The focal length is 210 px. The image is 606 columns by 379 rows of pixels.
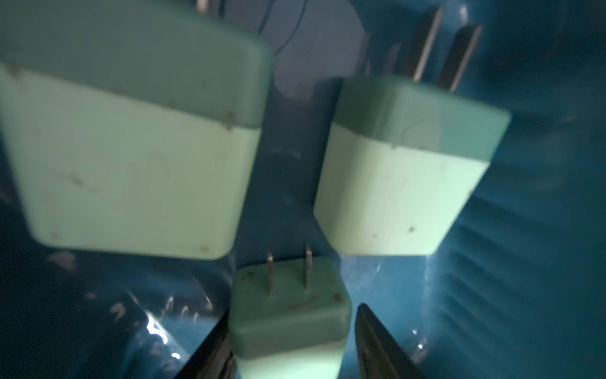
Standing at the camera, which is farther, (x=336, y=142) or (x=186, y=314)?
(x=186, y=314)

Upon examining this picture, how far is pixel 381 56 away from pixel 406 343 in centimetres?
16.5

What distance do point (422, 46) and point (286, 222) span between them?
2.69 inches

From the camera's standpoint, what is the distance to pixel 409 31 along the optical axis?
6.0cm

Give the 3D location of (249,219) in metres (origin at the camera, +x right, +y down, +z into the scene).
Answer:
(-0.018, 0.009, 0.081)

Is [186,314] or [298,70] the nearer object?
[298,70]

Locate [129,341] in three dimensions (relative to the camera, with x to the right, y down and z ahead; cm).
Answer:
(-7.1, 5.9, 8.9)

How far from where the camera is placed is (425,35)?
0.059 meters

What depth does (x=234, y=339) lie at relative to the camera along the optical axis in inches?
2.77

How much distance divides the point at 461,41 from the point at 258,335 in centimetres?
10.3

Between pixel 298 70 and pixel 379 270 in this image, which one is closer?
pixel 298 70

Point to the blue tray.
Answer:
(541,230)

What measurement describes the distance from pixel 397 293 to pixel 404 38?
4.54 inches

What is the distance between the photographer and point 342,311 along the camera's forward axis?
0.073 meters

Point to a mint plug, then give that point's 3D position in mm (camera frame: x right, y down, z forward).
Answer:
[289,325], at (-3, 41, 70)

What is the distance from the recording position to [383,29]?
60 millimetres

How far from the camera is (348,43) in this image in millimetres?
61

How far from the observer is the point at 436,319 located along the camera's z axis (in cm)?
13.1

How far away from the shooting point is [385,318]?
0.128 m
